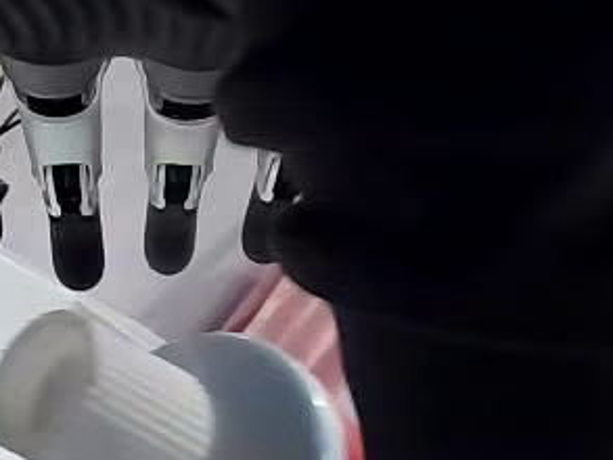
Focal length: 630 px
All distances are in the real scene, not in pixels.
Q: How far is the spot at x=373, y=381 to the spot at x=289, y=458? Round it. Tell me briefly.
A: Looks like 3 in.
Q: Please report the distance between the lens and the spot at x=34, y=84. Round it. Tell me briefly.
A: 5 in, roughly.
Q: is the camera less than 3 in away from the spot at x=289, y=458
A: Nope.
